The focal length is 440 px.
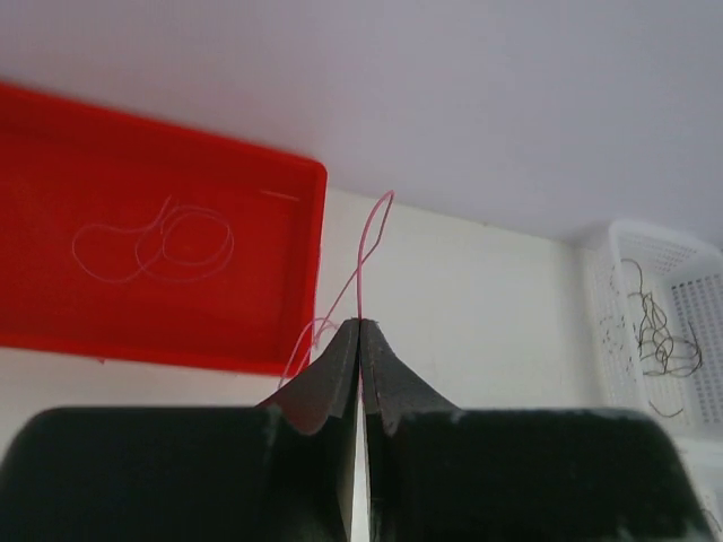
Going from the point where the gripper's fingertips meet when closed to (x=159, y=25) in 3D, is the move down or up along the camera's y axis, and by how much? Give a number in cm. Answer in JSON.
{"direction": "up", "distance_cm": 27.2}

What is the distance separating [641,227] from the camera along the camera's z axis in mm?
738

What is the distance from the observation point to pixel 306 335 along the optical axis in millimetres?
505

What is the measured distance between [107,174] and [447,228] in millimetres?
502

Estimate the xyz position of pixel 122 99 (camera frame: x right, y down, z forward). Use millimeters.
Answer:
(-295, -218, 536)

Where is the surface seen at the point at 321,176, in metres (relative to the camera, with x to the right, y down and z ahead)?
(-0.057, -0.135, 0.590)

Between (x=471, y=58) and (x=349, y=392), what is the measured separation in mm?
468

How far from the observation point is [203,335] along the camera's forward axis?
0.538m

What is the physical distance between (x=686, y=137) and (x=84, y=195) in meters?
0.764

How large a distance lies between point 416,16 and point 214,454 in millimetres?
478

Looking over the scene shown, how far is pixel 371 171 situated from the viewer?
641 millimetres

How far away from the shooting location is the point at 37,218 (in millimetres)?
527

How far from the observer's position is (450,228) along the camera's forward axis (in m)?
0.733

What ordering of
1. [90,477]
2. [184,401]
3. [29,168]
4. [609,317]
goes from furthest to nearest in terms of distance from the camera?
1. [609,317]
2. [29,168]
3. [184,401]
4. [90,477]

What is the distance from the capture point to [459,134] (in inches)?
22.30

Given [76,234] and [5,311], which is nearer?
[5,311]

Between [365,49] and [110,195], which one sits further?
[110,195]

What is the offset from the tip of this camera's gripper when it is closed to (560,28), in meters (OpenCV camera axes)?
(0.194, -0.261, 0.279)

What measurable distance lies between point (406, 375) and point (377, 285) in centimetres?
55.5

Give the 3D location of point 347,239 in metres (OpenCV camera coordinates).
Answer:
(-0.025, -0.057, 0.662)

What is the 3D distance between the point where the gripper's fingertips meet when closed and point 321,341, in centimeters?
44.9

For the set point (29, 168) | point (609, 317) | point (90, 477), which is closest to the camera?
point (90, 477)

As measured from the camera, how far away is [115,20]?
0.441 metres

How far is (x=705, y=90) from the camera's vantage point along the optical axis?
48.9 cm

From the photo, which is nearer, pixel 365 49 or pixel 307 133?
pixel 365 49

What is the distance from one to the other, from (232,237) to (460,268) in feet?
1.155

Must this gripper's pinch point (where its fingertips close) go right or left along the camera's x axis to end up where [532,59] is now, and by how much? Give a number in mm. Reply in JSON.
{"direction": "right", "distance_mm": 179}
